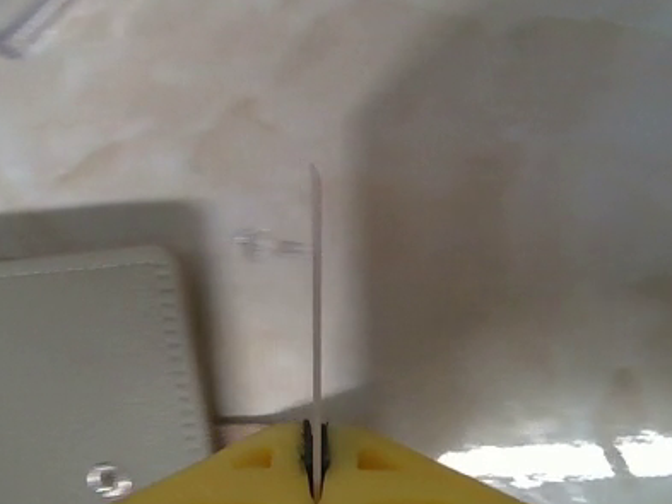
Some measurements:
1. Tell me the distance from the viewpoint to the spot at <211, 246>. Measure in cm. Tell me briefly.
15cm or so.
2. If I'm looking through this camera, how far away is the spot at <607, 467> (cm)? Answer in a sentence.
It's roughly 13cm from the lens.
3. Tell me the distance between the camera and the spot at <378, 175>. Measure in cm. Tell me briefly.
13cm or so.
4. Order the spot at <180, 28> and the spot at <636, 55> by distance to the camera: which is closest? Answer in a sentence.
The spot at <636, 55> is closer to the camera.
5. Checking: how far is the spot at <339, 2> from my camera right now (cm)? Tell me briefly.
About 13cm from the camera.
6. Compute the depth of the spot at <640, 67> in camera coordinates. Measure in cm. Answer in a sentence.
It's roughly 11cm from the lens.
